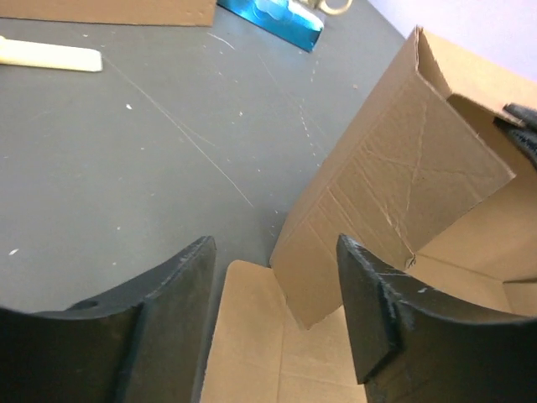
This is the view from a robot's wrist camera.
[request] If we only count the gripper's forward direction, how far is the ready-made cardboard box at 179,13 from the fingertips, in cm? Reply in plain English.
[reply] The ready-made cardboard box at 179,13 lies ahead of the gripper tips, along the gripper axis, by 34.6 cm.
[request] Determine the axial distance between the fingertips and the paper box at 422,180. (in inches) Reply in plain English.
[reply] Looking down the gripper's axis, the fingertips are behind the paper box at 422,180 by 0.8 in.
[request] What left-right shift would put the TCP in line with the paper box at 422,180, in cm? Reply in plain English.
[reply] Taken left-right from the claw, the paper box at 422,180 is located 6.5 cm right.
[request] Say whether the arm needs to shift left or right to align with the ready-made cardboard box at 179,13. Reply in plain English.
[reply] With respect to the fingers, the ready-made cardboard box at 179,13 is located on the left.
